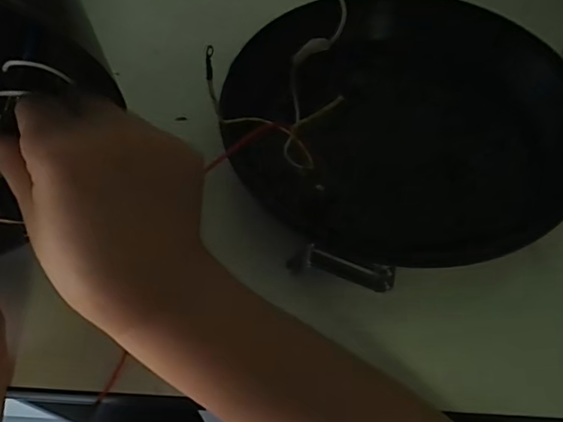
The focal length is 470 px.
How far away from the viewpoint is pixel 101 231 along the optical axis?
0.598 feet

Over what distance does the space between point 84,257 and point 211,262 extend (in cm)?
5.6

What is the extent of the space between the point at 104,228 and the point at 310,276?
0.505ft

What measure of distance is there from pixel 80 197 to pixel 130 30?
1.083 feet

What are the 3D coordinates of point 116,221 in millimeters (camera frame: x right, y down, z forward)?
(-64, 4, 184)

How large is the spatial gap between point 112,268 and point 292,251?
0.144 metres

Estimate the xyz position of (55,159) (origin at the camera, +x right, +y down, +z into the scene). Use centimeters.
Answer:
(-8.2, -1.9, 17.4)

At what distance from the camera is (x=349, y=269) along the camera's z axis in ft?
0.986

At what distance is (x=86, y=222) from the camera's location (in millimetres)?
180

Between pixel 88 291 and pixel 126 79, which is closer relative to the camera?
pixel 88 291

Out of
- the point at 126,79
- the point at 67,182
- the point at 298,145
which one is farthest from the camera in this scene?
the point at 126,79

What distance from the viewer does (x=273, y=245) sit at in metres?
0.308

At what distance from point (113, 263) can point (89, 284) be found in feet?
0.040

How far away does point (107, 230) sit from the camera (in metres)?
0.183

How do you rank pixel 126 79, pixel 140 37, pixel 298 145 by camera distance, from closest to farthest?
pixel 298 145 → pixel 126 79 → pixel 140 37

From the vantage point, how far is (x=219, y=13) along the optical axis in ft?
1.499

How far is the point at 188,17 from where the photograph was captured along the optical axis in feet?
1.503

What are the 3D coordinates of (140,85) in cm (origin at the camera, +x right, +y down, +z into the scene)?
(-12.1, -10.7, 40.8)

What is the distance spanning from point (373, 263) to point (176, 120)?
19.8 centimetres

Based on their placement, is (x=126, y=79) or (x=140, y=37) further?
(x=140, y=37)

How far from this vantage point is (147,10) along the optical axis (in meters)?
0.453

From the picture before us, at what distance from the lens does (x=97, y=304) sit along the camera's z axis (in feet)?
0.608
